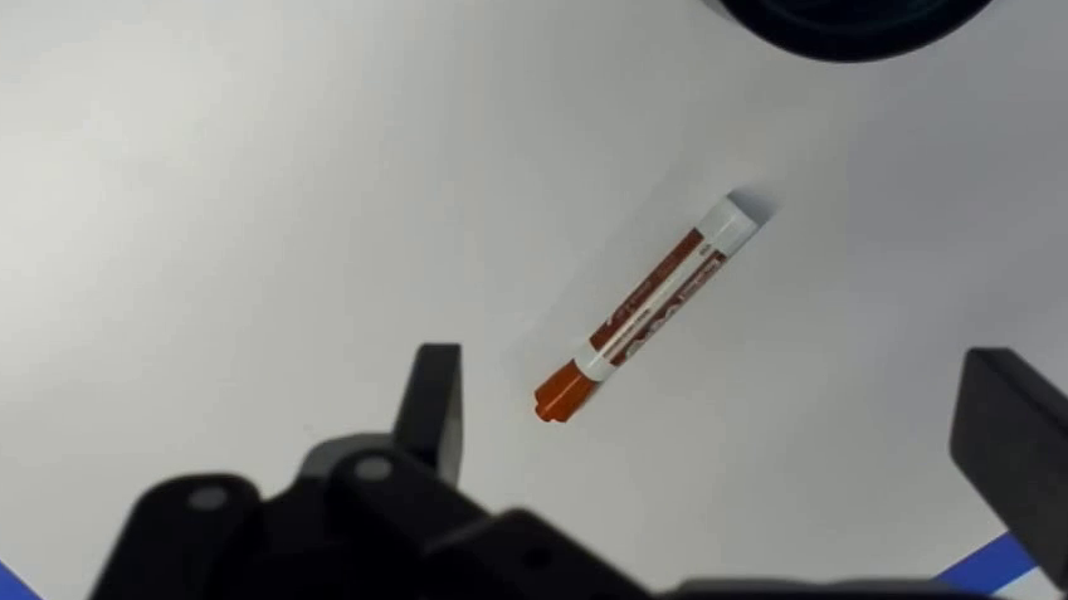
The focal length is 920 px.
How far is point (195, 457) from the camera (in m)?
0.421
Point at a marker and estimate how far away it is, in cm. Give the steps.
Location: (722, 232)
Edge pixels: (541, 417), (743, 210)
Apparent span = √((743 − 541)² + (417 − 210)²) = 289 px
Actual span ≈ 12.3 cm
Depth = focal length × actual span ÷ apparent span = 920 × 12.3 ÷ 289 = 39.2 cm
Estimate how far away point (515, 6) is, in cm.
35.9
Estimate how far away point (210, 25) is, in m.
0.366
